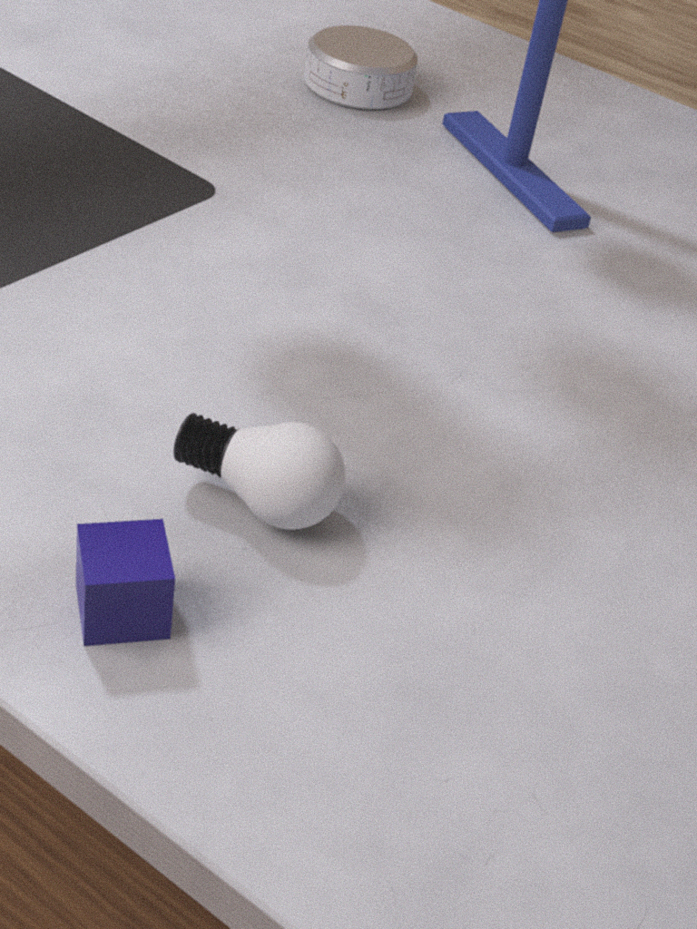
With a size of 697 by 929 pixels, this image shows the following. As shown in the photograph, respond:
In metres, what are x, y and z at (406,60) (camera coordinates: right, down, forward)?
(0.044, -0.305, 1.010)

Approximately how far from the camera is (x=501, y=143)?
3.199 ft

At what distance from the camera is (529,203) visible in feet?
3.026

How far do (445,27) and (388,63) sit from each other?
191mm

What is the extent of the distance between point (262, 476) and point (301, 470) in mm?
18

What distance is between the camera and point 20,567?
0.599 meters

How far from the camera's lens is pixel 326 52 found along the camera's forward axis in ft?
3.284

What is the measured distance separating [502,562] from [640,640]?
7.5 centimetres

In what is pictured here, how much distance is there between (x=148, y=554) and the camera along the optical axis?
56.4 centimetres

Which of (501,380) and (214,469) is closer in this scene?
(214,469)

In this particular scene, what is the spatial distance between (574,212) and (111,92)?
34.9cm

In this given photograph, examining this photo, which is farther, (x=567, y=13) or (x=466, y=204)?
(x=567, y=13)

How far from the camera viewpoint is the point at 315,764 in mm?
539

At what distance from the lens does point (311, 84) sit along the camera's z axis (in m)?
1.017

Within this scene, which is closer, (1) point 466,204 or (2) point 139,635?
(2) point 139,635

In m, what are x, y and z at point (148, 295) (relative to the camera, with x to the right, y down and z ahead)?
(-0.117, -0.099, 0.781)

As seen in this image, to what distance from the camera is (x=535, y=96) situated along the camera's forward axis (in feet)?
3.006
